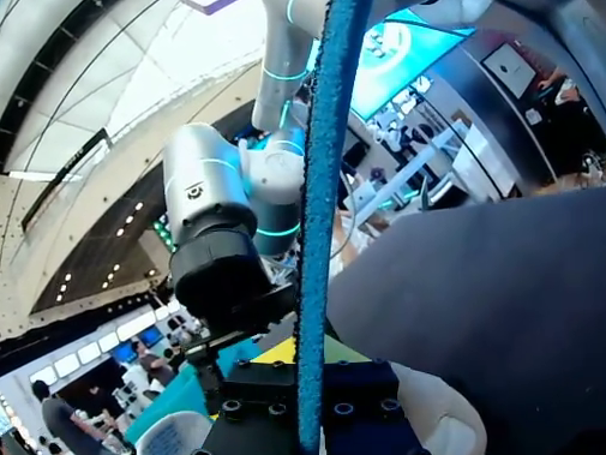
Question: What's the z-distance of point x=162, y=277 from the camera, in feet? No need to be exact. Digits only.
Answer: 20

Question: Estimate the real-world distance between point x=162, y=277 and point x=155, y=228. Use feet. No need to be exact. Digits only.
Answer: 4

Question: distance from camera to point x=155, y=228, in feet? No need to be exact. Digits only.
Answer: 19

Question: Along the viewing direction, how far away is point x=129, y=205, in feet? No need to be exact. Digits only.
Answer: 16

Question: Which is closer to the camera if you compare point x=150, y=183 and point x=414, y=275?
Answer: point x=414, y=275

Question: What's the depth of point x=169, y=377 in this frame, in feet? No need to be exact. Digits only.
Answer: 10

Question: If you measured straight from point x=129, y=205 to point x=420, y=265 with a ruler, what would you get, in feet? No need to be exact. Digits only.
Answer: 20

